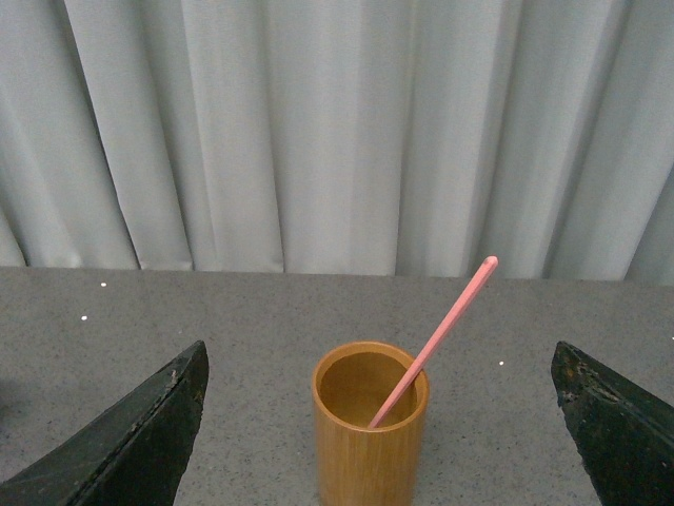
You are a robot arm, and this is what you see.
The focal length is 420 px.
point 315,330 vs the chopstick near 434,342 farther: Point 315,330.
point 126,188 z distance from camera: 561 millimetres.
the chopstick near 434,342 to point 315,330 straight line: 273 millimetres.
